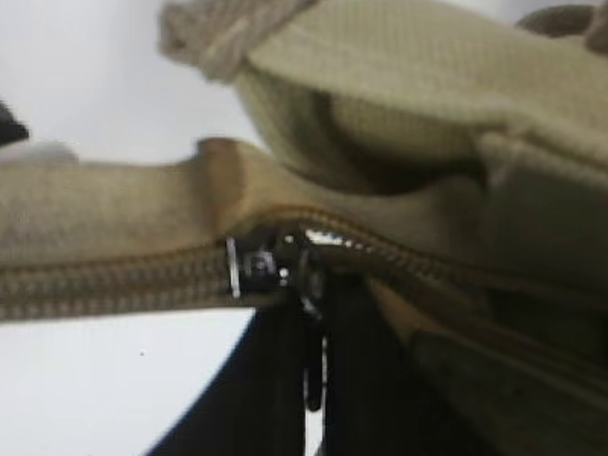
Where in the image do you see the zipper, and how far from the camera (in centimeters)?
(269,263), 11.2 centimeters

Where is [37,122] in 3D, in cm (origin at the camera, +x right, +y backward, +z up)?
(-11.5, -32.6, 4.6)

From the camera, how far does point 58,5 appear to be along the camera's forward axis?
1.006 ft

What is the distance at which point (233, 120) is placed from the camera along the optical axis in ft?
0.953

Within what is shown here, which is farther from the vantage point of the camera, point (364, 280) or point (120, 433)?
point (120, 433)

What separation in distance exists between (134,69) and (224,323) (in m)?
0.111

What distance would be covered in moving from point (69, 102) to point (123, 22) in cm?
4.5

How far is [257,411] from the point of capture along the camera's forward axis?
0.269 ft

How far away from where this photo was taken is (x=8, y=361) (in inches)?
14.44

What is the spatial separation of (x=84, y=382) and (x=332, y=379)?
0.935 ft

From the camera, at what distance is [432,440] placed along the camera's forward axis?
2.99 inches

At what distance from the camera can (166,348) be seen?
13.00 inches

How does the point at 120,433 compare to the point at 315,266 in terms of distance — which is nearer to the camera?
the point at 315,266

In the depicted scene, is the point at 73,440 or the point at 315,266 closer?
the point at 315,266

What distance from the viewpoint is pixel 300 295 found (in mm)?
110

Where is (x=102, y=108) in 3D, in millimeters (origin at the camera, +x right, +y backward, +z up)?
(-84, -311, 50)

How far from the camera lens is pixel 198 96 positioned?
0.959 feet
